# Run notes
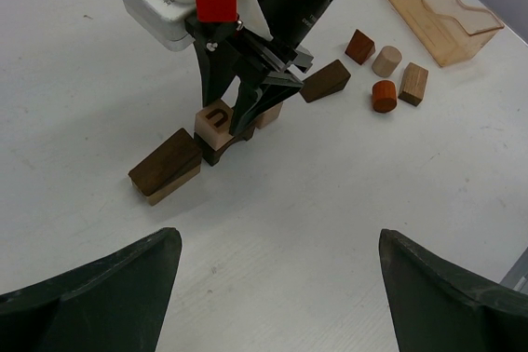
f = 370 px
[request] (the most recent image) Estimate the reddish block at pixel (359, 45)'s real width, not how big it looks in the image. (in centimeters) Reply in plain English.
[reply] The reddish block at pixel (359, 45): about 3.3cm.
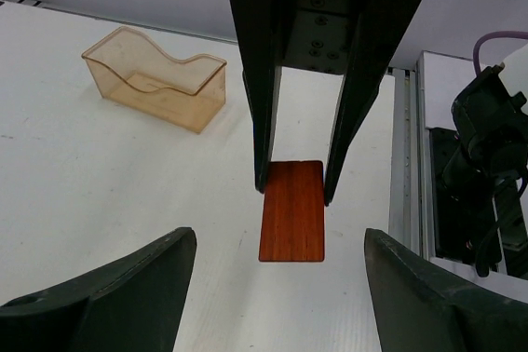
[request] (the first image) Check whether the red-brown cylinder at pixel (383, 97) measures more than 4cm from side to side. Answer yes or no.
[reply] No
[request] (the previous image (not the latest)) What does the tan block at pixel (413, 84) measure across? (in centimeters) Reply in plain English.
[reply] Best guess: 3.3cm.
